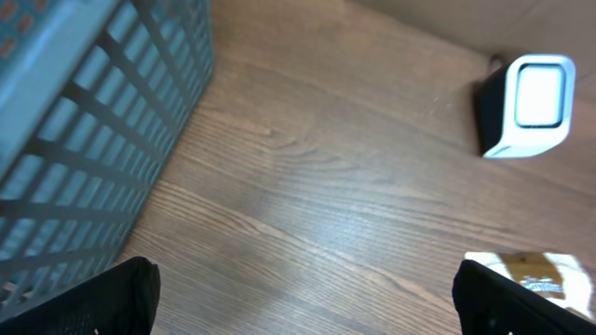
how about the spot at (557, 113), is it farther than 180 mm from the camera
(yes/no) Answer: Yes
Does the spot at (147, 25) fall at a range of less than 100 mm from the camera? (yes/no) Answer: No
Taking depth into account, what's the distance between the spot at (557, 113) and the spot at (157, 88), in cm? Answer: 47.9 cm
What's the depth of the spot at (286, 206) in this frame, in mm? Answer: 405 mm
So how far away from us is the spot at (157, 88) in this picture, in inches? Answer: 10.4 in
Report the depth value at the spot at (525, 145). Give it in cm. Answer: 39.9 cm
